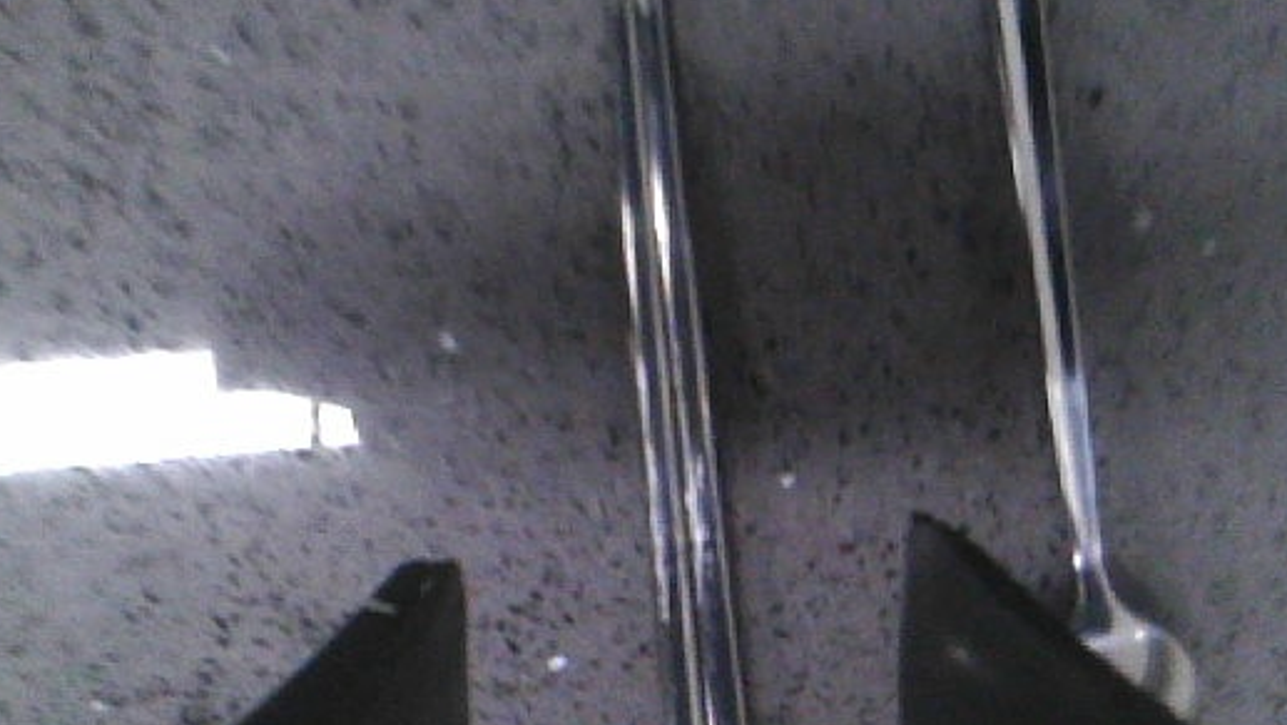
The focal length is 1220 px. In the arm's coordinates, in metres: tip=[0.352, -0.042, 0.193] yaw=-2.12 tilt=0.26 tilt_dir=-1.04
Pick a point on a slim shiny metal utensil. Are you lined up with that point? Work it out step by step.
Slim shiny metal utensil: at (708, 723)
Spot straight below the gripper: (635, 452)
Offset right in the image: about 0.011 m
Offset up in the image: about -0.045 m
Image right, in the arm's axes = (cos(yaw), sin(yaw)) = (cos(-2.12), sin(-2.12)) = (-0.522, -0.853)
Image up, in the arm's axes = (-sin(yaw), cos(yaw)) = (0.853, -0.522)
Move = offset right * image right + offset up * image up = 0.011 * (-0.522, -0.853) + (-0.045) * (0.853, -0.522) = (-0.044, 0.014) m
Target = tip + move = (0.352, -0.042) + (-0.044, 0.014) = (0.308, -0.028) m
Length of the move = sqrt((-0.044)^2 + 0.014^2) = 0.046 m
Lined up (within 0.02 m)? 0.046 >= 0.02, so no
